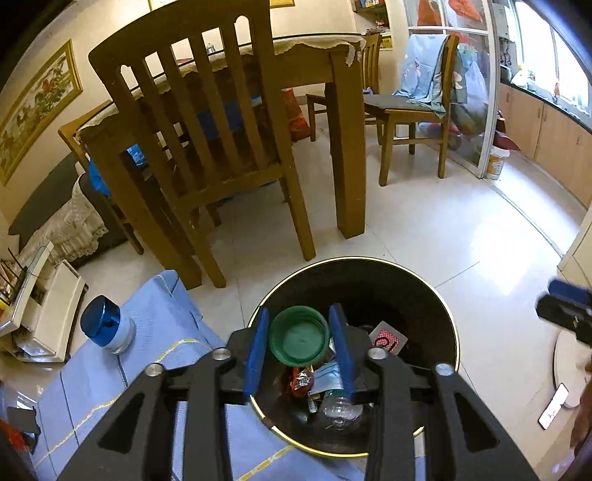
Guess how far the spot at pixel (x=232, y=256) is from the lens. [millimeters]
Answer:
Approximately 975 mm.
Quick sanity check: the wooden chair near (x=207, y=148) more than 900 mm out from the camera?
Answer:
No
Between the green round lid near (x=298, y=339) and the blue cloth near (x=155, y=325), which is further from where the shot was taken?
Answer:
That's the blue cloth.
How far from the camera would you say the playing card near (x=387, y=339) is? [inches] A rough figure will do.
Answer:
Maybe 13 in.
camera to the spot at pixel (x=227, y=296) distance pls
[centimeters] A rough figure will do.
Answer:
84 cm.
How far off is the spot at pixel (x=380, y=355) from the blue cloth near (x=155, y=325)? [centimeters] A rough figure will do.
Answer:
Best guess: 27 cm.
